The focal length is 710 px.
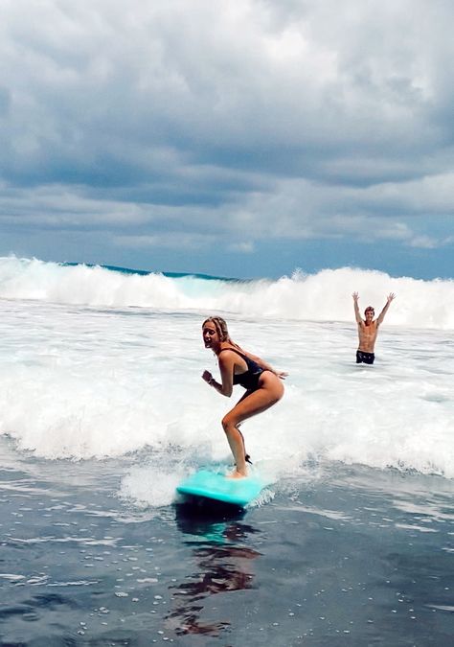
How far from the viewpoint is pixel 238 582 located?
4.86 metres

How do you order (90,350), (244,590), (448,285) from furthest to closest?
(448,285)
(90,350)
(244,590)

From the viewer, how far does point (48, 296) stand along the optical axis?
43.3m

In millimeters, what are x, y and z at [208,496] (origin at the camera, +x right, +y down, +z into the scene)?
(-173, 1596, 6539)

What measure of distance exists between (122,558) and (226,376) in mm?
2218

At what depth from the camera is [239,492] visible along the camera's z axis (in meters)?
6.67

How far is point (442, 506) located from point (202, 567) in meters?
2.79

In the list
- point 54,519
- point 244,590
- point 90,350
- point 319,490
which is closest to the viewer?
point 244,590

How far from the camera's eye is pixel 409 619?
4.39 m

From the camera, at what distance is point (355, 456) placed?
8.55 metres

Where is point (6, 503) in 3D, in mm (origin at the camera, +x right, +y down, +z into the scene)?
(-2006, 1636, 6418)

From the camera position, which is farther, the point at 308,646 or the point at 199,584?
the point at 199,584

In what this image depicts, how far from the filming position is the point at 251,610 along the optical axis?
4453 mm

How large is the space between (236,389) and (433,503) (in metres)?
5.55

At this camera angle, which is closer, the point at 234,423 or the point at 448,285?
the point at 234,423

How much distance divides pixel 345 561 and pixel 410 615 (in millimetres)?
957

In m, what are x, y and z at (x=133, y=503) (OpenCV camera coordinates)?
(-0.87, 1.68, 6.60)

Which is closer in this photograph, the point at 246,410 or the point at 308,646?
the point at 308,646

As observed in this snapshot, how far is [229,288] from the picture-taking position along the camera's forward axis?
45.3 metres

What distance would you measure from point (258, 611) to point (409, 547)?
175cm

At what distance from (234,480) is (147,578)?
218 cm

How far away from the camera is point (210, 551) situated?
549 cm

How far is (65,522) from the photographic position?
5977mm
